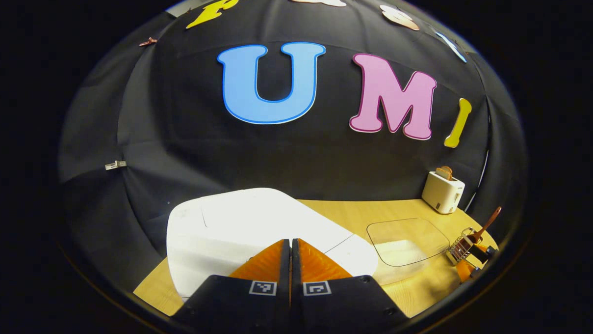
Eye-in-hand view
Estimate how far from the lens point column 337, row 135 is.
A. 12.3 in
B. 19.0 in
B
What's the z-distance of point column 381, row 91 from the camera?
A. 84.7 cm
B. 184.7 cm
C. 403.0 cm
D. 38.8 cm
D
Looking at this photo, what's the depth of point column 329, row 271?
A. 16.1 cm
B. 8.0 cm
B
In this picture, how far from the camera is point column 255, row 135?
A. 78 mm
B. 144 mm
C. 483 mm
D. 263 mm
C
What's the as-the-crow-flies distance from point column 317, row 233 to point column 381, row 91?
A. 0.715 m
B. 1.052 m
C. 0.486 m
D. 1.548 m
C
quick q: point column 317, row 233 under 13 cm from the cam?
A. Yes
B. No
B
